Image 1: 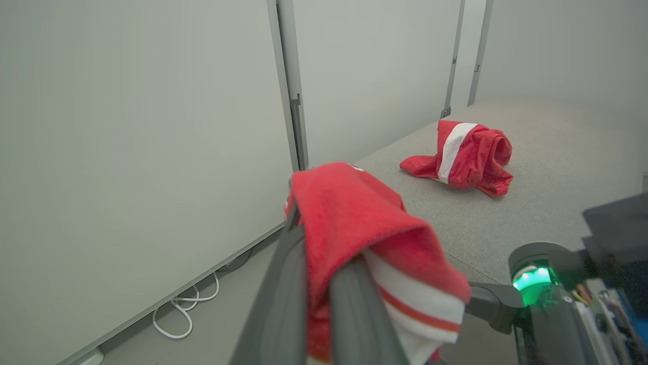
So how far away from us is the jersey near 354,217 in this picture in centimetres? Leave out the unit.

7.5

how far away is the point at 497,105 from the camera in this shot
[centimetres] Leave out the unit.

93.1

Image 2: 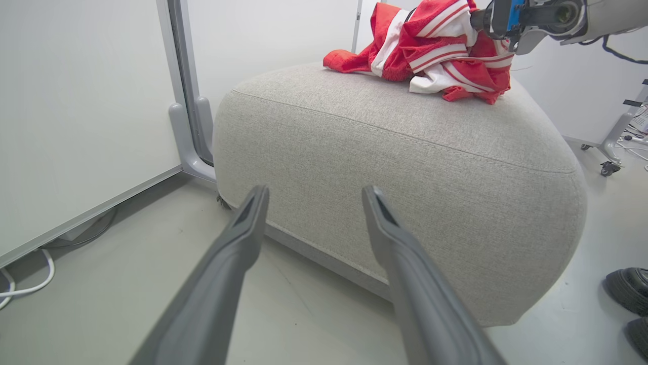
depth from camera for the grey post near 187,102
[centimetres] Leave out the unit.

65.9

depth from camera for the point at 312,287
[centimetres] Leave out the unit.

48.7

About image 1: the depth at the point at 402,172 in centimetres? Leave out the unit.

57.5

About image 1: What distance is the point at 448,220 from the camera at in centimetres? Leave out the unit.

43.5

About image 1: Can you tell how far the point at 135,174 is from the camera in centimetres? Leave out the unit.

53.1

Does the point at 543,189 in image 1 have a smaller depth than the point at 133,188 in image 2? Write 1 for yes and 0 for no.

1

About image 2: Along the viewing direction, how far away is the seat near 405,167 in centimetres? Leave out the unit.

29.1

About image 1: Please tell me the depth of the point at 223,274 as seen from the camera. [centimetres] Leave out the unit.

81.9

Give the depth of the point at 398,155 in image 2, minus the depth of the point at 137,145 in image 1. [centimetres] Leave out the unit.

-22.4

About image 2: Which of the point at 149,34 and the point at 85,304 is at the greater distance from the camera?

point at 149,34

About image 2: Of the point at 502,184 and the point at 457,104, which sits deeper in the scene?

point at 457,104

